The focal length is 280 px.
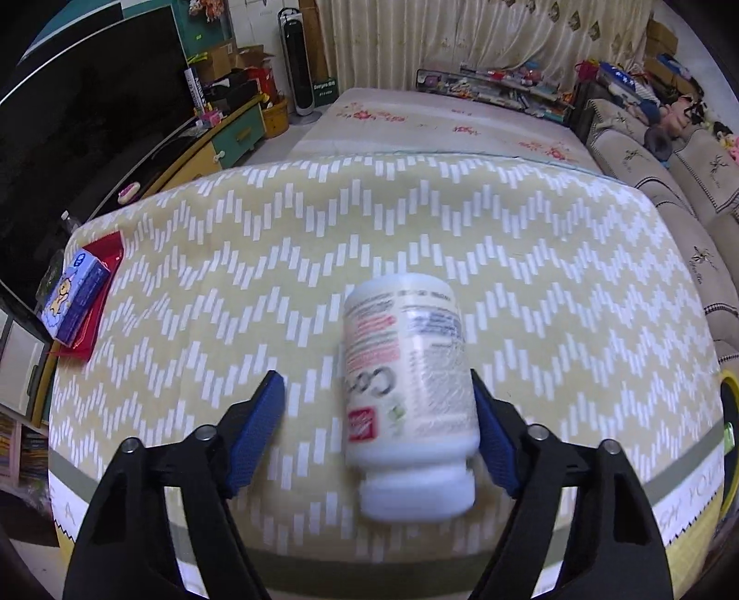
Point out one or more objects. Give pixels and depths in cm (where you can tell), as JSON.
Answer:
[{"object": "red tray", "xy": [109, 254]}, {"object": "blue tissue pack", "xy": [74, 296]}, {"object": "white plastic bottle", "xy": [407, 369], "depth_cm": 7.6}, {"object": "zigzag-patterned tablecloth", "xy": [277, 259], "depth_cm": 15.1}, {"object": "dark TV", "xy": [69, 139]}]

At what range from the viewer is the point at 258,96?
1341 mm

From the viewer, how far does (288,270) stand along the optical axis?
147mm

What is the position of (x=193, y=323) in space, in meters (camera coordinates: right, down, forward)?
(-0.094, 0.011, 0.134)

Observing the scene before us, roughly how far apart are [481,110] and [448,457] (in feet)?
6.706

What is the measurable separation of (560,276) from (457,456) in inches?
5.21

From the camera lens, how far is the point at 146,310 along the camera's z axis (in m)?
0.139

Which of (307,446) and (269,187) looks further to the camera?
(269,187)

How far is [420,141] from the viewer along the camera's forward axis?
118.4cm

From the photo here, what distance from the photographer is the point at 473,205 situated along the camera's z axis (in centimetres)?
15.5

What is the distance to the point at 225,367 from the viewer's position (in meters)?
0.122

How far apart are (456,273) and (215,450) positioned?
133mm

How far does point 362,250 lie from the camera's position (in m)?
0.152

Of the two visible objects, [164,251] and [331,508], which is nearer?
[331,508]

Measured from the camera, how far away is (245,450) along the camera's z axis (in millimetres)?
73

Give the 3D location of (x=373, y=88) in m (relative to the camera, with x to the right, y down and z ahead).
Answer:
(0.055, -1.683, 1.753)

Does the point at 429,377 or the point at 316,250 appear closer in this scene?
the point at 429,377
